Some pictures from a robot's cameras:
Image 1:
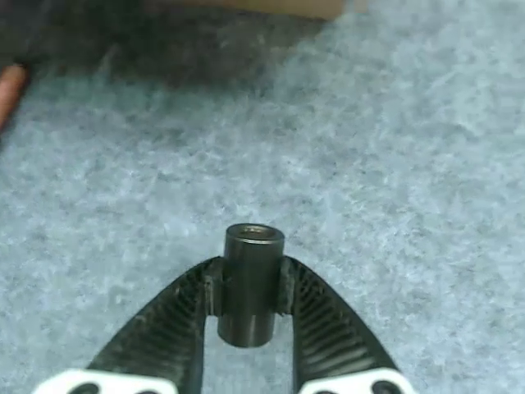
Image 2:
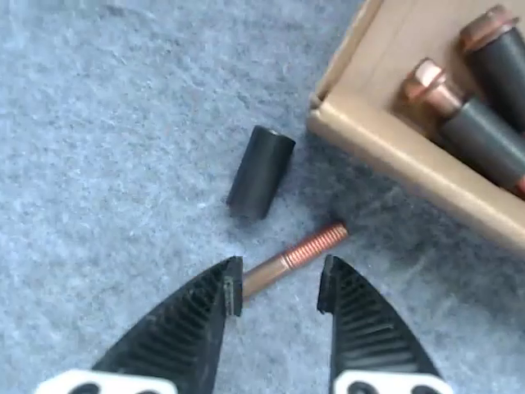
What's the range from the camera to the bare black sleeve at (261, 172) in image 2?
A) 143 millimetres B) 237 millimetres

A

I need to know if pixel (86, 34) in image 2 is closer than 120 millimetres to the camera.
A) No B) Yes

A

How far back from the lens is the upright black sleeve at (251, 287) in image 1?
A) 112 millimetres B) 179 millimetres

A

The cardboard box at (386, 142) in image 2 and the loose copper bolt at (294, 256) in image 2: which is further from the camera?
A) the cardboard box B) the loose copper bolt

B

